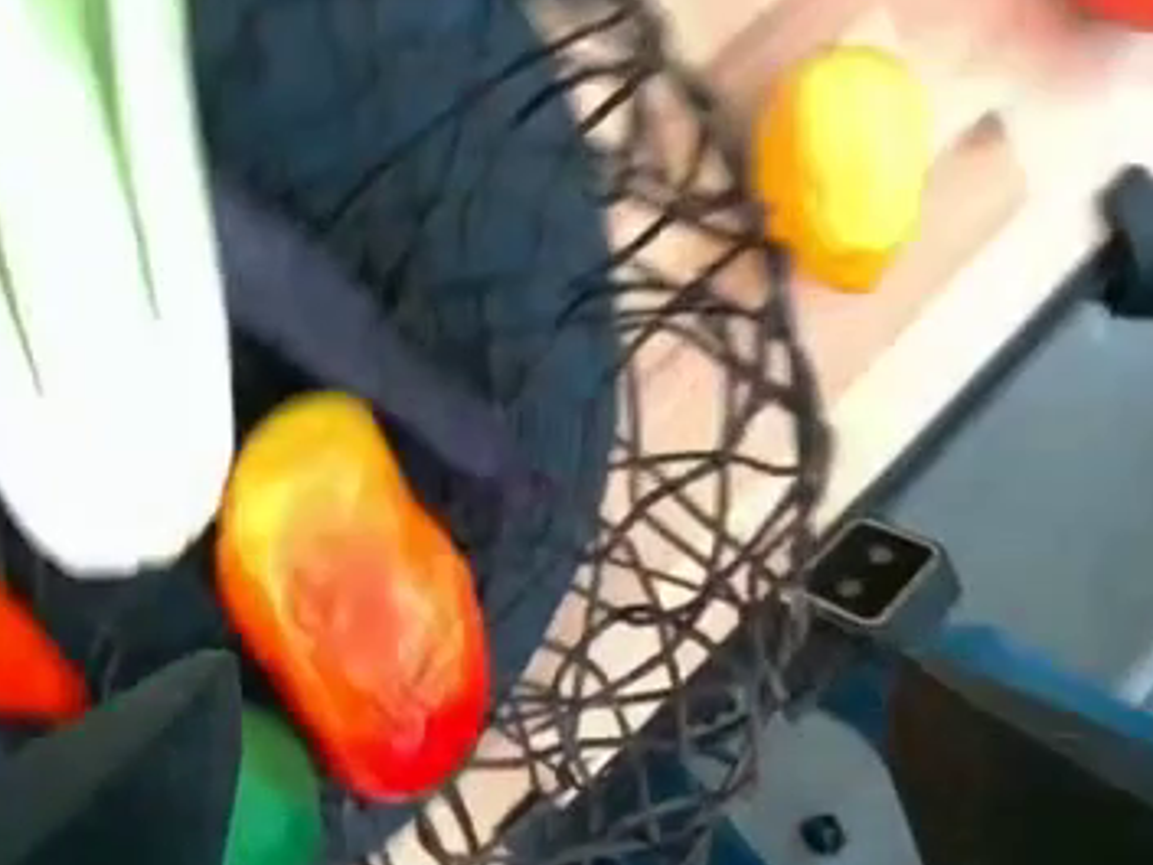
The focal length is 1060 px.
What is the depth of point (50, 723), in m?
0.298
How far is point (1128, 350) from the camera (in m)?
1.774
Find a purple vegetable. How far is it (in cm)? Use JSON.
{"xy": [302, 305], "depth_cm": 26.6}
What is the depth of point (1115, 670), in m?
1.996
